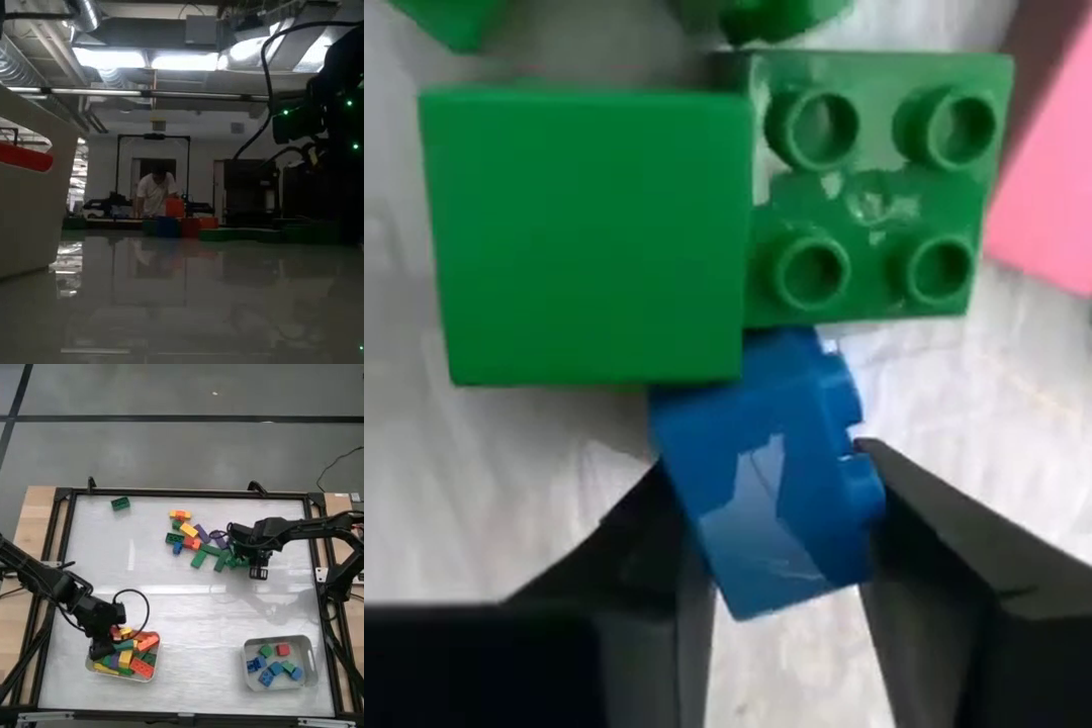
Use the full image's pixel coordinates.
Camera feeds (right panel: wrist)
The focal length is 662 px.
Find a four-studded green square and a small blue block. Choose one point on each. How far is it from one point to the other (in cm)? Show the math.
Four-studded green square: at (882, 193), depth ≈ 7.2 cm
Small blue block: at (766, 486), depth ≈ 7.9 cm
Difference across the image ≈ 3.5 cm
Depth difference = 7.9 - 7.2 = 0.7 cm
Straight-line distance = √(difference across the image² + depth difference²) = √(3.5² + 0.7²) = 3.6 cm
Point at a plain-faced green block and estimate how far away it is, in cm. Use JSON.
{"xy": [588, 231], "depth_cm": 6.4}
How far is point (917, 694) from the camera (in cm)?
7.7
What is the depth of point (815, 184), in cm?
7.1
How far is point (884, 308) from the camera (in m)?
0.078
